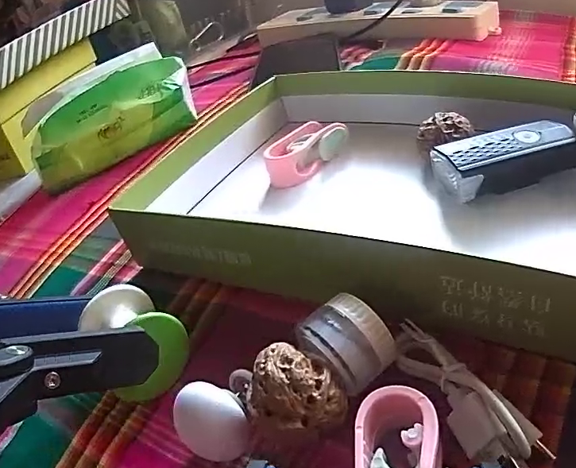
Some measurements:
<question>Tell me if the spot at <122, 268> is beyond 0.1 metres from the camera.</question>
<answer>Yep</answer>
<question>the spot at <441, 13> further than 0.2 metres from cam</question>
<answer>Yep</answer>
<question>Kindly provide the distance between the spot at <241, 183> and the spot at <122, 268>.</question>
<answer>0.078 metres</answer>
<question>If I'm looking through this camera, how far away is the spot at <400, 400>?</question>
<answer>0.117 metres</answer>
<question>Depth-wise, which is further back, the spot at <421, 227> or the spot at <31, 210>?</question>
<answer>The spot at <31, 210></answer>
